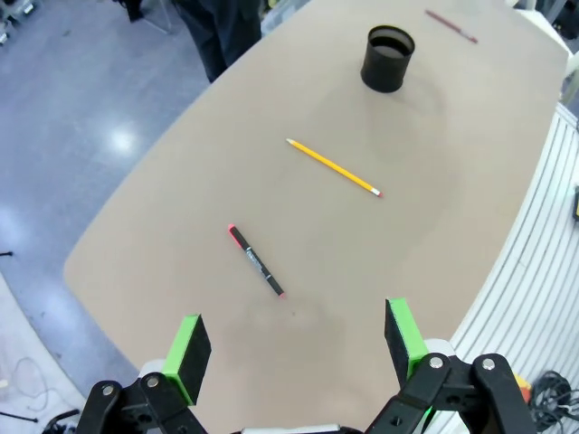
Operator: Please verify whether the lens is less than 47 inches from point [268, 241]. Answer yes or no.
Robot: yes
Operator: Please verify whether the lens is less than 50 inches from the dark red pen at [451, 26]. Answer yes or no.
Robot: yes
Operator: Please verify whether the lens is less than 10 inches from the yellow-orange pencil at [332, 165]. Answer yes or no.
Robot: no
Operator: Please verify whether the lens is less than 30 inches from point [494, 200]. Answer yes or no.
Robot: yes
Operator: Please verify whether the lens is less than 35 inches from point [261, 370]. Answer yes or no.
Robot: yes
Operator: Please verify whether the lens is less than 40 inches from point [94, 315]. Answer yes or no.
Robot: yes
